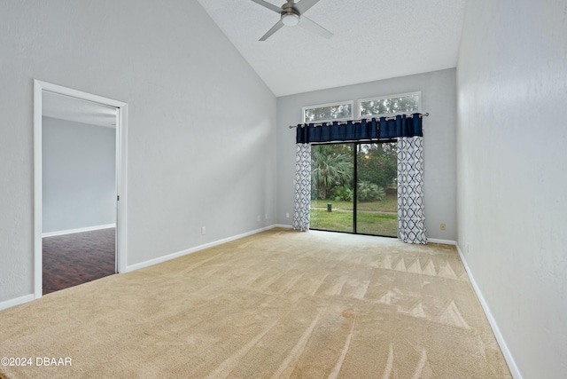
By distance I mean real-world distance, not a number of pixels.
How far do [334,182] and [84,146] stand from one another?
19.5 feet

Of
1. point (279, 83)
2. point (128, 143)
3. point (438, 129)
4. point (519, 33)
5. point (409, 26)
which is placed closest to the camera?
point (519, 33)

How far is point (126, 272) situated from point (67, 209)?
4.18 meters

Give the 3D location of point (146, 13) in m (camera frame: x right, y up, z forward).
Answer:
(-1.77, 2.27, 3.58)

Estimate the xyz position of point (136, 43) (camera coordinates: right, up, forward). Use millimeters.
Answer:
(-1839, 1833, 3471)

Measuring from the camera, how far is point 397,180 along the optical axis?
17.3ft

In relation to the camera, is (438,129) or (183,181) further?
(438,129)

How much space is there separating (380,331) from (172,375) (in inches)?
57.1

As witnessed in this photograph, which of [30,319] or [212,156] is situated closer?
[30,319]

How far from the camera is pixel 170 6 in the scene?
3.89 m

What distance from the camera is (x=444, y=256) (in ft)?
13.5

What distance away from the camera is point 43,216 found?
5.91 meters

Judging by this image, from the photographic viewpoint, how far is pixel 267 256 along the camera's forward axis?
13.5 feet

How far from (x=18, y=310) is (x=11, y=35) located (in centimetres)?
242

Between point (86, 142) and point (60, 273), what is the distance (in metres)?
4.36

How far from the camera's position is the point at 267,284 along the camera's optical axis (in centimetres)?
303

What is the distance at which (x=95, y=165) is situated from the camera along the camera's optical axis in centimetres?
682

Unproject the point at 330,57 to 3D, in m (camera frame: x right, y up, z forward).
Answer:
(0.85, 2.37, 4.97)

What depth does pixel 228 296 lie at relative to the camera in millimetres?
2709

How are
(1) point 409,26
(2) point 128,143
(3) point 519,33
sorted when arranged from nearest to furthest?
(3) point 519,33
(2) point 128,143
(1) point 409,26

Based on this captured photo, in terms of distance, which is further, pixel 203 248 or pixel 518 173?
pixel 203 248

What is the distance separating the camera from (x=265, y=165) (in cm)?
620

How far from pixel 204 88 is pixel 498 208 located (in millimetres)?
4184
